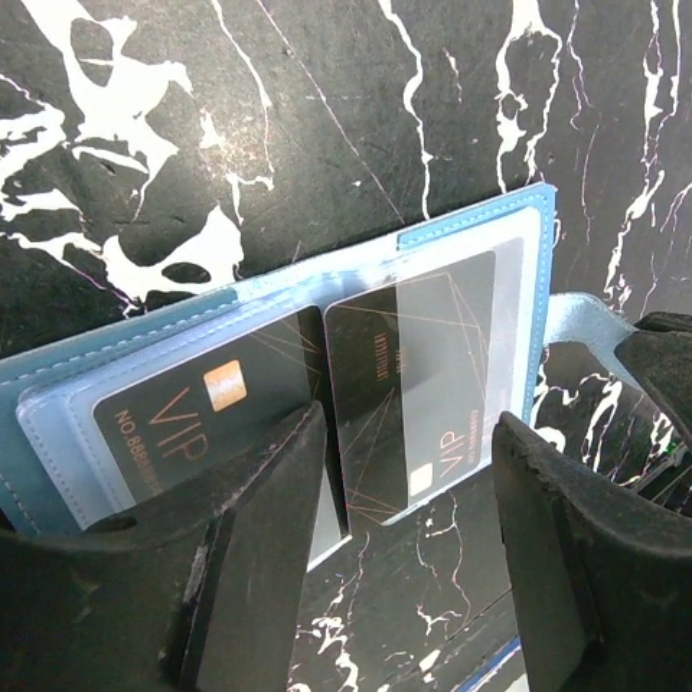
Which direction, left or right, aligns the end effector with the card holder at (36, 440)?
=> left
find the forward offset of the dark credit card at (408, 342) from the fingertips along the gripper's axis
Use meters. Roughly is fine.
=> 0.02
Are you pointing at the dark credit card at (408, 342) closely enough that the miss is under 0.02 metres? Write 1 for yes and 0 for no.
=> 1
